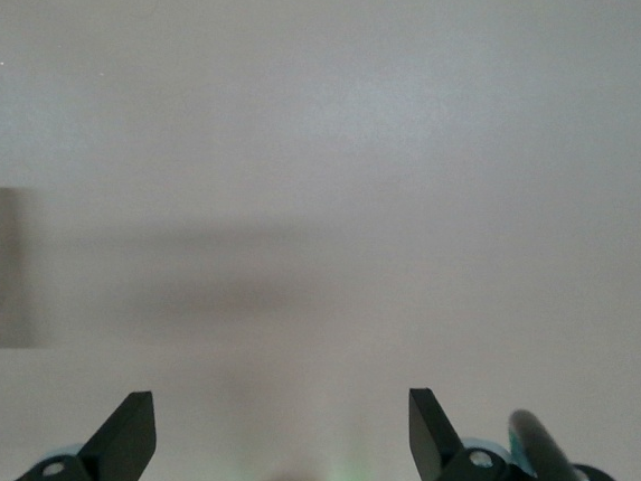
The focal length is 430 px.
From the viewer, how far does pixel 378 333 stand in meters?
0.67

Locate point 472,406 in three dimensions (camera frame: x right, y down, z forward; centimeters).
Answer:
(24.1, 26.4, 69.1)

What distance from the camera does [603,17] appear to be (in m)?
0.58

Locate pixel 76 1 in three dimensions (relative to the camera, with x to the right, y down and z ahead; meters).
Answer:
(-0.333, -0.326, 0.577)

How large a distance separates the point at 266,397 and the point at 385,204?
35.8 cm

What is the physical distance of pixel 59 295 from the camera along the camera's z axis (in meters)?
0.66

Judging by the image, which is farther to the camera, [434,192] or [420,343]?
[420,343]

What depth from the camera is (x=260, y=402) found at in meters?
0.69

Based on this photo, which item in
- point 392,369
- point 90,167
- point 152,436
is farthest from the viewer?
point 392,369

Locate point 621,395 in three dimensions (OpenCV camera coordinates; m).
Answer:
(0.473, 0.244, 0.686)

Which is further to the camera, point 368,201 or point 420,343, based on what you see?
point 420,343

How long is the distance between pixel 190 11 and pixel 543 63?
0.48m

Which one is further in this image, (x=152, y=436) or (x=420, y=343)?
(x=420, y=343)

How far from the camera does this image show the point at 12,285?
0.66 m

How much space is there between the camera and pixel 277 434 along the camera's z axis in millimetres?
703

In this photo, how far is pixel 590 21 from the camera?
58.1 cm

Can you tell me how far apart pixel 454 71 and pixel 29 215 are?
65.1 cm

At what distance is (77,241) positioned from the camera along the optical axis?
642 millimetres

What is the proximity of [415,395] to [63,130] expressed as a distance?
65.2 centimetres

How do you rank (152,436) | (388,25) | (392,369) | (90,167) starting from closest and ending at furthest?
(152,436) → (388,25) → (90,167) → (392,369)

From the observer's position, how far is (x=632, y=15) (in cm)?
58.0

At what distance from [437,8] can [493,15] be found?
0.248ft

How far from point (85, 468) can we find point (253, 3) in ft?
1.98
